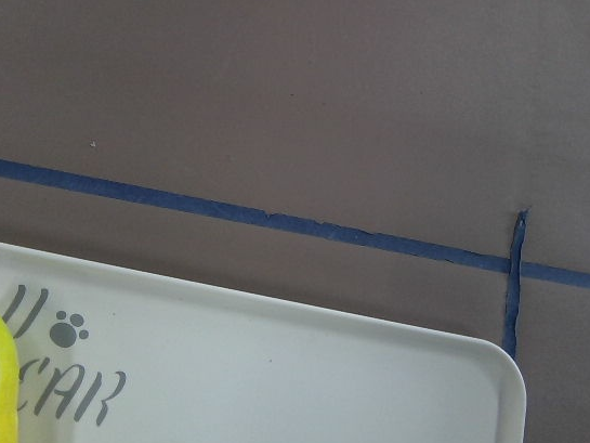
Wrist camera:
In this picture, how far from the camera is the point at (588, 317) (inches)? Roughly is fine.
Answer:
About 13in
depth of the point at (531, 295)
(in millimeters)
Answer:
About 332mm
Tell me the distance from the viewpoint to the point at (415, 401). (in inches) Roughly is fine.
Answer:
About 12in
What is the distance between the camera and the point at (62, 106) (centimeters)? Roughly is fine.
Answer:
About 29cm
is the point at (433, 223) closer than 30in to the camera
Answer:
Yes
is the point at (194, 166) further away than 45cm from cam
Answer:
No
